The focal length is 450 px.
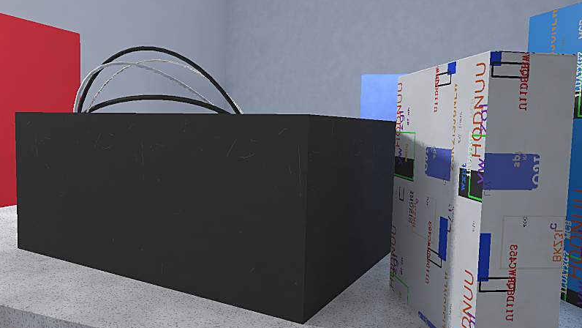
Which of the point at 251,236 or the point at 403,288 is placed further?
the point at 403,288

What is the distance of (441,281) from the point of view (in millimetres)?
347

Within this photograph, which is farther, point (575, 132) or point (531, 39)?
point (531, 39)

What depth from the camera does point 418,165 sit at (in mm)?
391

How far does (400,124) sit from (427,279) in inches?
5.78

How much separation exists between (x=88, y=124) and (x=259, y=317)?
0.904ft

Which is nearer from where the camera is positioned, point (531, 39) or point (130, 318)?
point (130, 318)

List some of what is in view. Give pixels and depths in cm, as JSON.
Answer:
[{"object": "box", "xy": [484, 195], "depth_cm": 29.4}]

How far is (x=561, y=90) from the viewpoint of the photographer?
11.63 inches

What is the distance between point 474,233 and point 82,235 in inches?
15.85

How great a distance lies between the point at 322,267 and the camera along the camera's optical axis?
393mm

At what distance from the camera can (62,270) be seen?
476 millimetres

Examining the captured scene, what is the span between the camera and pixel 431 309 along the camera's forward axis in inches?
14.31

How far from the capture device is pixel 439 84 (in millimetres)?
355

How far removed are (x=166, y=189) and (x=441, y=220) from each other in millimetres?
250

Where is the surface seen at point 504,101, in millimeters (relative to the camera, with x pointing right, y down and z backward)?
(137, -40, -291)

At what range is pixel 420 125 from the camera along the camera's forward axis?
388 millimetres

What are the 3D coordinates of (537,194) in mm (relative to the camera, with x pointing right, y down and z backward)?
(162, 20, -299)
